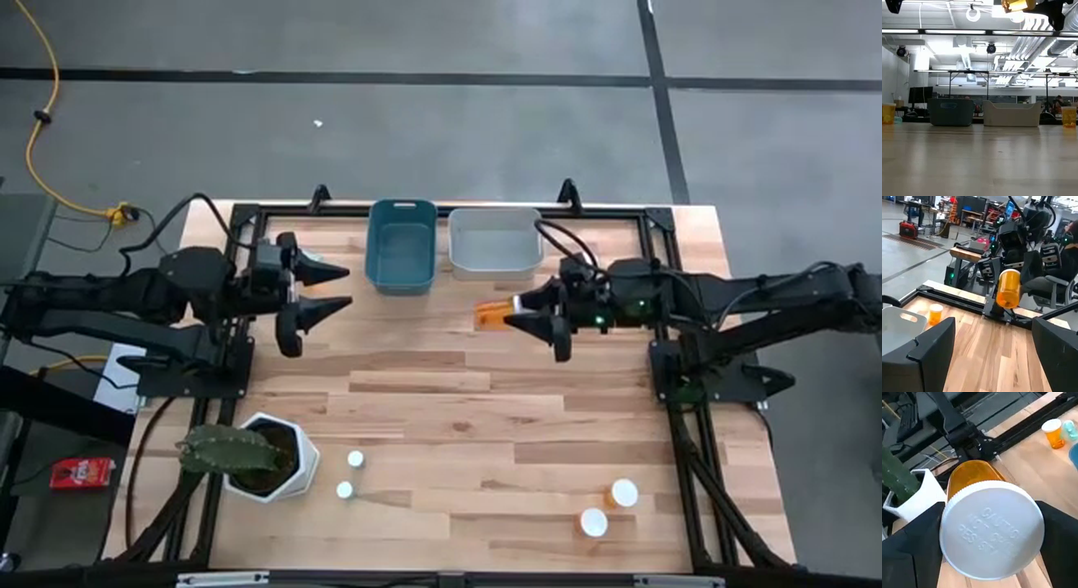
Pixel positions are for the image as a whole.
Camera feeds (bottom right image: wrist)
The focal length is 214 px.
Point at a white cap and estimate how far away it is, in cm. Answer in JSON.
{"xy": [992, 530], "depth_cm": 8.7}
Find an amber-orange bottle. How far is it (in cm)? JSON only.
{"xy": [981, 513], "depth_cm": 8.5}
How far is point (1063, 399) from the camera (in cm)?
68.2
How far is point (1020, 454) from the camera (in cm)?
62.2
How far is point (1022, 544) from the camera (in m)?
0.089
